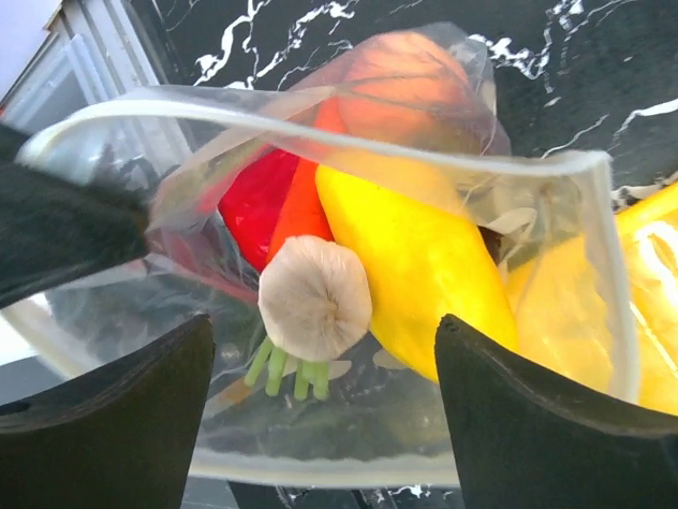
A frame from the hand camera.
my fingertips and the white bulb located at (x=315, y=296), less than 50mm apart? yes
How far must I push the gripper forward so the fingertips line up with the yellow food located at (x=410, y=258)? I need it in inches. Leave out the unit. 1.5
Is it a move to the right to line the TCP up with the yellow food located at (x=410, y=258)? yes
